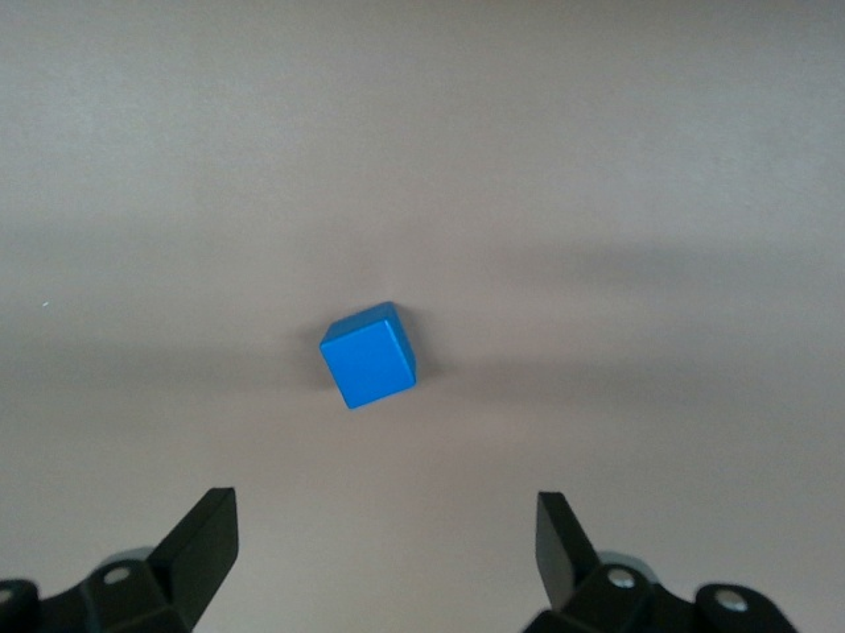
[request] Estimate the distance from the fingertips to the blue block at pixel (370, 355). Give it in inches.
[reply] About 7 inches.
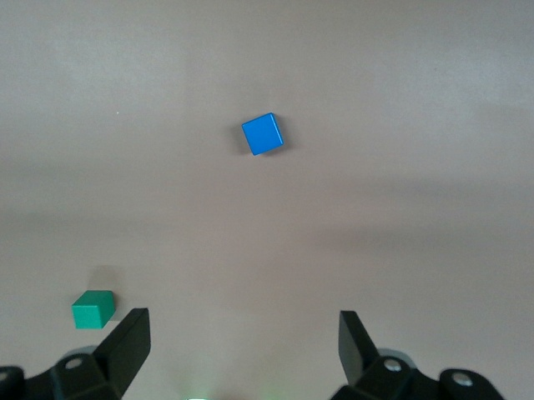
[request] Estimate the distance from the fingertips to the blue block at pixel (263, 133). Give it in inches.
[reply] About 14 inches.
